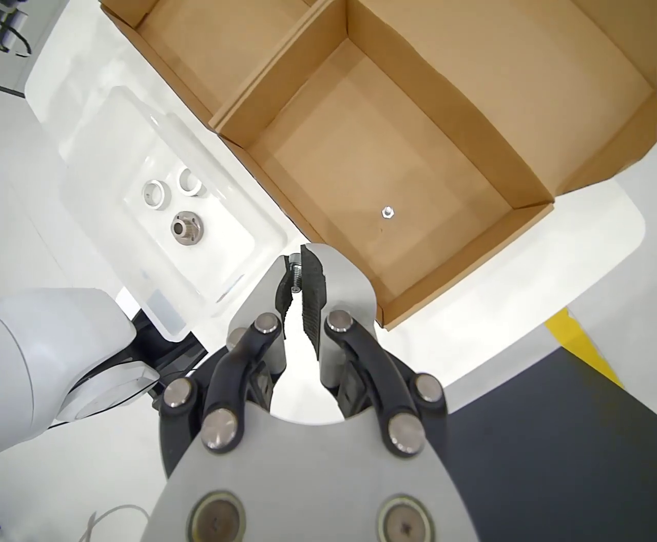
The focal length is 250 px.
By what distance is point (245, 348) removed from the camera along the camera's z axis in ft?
0.258

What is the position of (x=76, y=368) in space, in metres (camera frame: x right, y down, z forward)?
(-0.377, 0.172, 0.367)

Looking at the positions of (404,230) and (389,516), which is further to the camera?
(404,230)

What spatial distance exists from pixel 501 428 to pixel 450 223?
3.075 ft

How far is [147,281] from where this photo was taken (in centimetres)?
37.2

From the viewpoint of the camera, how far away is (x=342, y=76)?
32.1 cm

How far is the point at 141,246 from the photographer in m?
0.418

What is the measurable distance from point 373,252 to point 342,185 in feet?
0.336

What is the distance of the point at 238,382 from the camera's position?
0.223ft

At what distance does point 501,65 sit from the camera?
0.231m

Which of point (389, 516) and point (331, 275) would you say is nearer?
point (389, 516)

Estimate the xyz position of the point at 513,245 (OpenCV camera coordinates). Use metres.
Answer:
(0.248, -0.018, 0.296)

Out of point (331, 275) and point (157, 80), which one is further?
point (157, 80)

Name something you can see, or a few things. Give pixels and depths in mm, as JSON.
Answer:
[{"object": "cardboard box", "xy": [360, 154], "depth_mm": 326}, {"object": "small silver threaded bolt", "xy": [296, 274], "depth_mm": 129}]

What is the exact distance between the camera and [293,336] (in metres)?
0.384

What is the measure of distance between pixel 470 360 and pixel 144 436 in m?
2.016

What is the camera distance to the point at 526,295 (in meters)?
0.297

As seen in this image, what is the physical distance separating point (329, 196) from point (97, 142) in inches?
13.61
